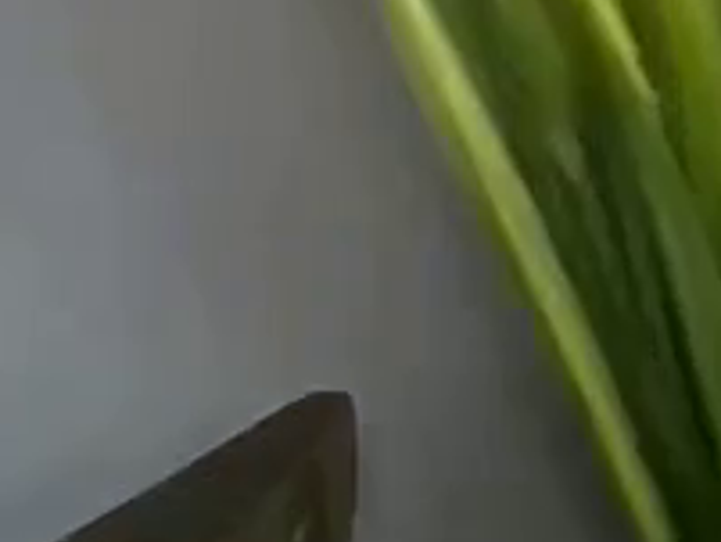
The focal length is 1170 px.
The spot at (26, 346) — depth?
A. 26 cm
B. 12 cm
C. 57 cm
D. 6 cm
B
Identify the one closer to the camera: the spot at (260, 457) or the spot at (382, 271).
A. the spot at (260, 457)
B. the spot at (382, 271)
A
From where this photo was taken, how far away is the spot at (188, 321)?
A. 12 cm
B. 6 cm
A
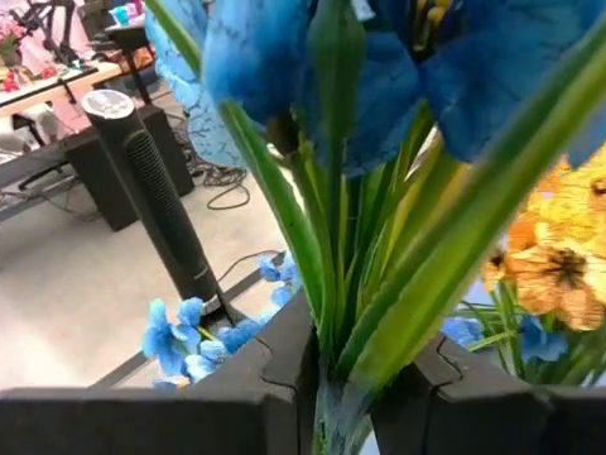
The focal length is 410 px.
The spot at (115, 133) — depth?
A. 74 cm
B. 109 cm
B
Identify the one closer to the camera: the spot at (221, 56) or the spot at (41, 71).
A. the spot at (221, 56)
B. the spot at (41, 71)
A
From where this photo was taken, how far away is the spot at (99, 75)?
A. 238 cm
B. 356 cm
A
